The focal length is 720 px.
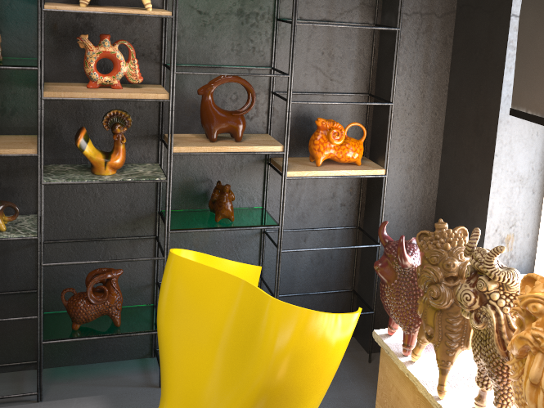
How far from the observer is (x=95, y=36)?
119 inches

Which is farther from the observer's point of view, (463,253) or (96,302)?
(96,302)

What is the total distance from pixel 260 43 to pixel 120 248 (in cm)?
112

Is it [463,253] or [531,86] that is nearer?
[463,253]

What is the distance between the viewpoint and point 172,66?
2886 mm

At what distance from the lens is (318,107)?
11.2ft

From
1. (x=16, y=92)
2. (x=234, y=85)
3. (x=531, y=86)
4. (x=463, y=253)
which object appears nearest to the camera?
(x=463, y=253)

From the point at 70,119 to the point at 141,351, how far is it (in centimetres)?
115

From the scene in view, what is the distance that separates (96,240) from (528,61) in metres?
1.99

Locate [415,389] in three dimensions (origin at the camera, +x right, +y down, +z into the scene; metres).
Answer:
(0.49, 0.62, 2.51)

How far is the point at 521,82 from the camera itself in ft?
9.25

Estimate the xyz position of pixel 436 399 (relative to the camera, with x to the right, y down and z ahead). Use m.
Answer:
(0.51, 0.60, 2.30)

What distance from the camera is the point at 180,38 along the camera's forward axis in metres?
3.13

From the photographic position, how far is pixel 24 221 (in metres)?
3.09

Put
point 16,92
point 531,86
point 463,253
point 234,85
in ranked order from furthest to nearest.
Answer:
point 234,85
point 16,92
point 531,86
point 463,253

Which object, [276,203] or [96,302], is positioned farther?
[276,203]

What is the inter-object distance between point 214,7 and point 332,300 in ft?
5.19

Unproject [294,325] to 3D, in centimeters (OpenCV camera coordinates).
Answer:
(7, 33, 206)

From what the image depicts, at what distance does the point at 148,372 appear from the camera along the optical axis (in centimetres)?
342

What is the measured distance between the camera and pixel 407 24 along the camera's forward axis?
321cm

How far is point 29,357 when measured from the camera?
3.37 m

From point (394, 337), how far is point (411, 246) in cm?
39

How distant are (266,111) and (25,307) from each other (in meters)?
1.36
